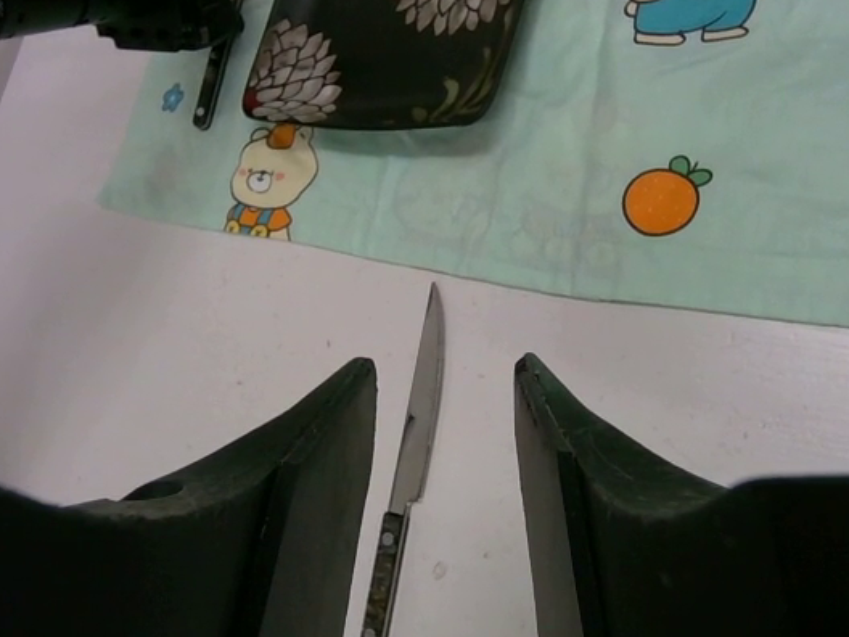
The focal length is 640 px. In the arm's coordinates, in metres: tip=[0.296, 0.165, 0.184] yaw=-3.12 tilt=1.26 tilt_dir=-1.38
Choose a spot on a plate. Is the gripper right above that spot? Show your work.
Plate: at (399, 8)
Spot straight below the gripper: (628, 435)
Error right in the image: about -0.110 m
Error up in the image: about 0.268 m
Image right, in the arm's axes = (cos(yaw), sin(yaw)) = (cos(-3.12), sin(-3.12)) = (-1.000, -0.022)
Image up, in the arm's axes = (-sin(yaw), cos(yaw)) = (0.022, -1.000)
Move = error right * image right + error up * image up = -0.110 * (-1.000, -0.022) + 0.268 * (0.022, -1.000) = (0.116, -0.266) m
New position = tip + move = (0.296, 0.165) + (0.116, -0.266) = (0.412, -0.101) m
Length of the move = sqrt(0.116^2 + (-0.266)^2) = 0.290 m
Lined up (within 0.02 m)? 0.290 >= 0.02, so no
